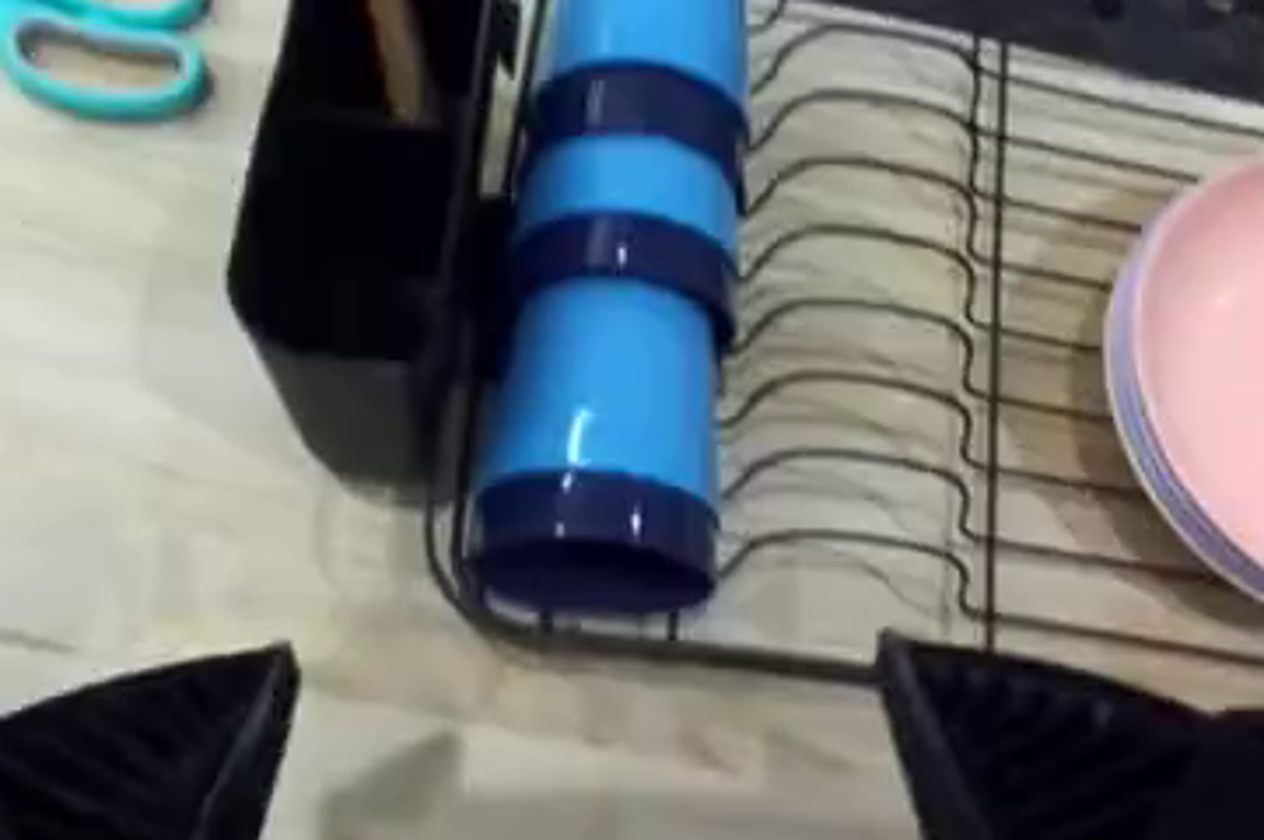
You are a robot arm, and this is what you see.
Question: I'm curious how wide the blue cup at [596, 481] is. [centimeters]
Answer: 6.4

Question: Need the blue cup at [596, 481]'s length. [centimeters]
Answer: 10.3

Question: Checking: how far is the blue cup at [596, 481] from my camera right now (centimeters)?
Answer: 34.9

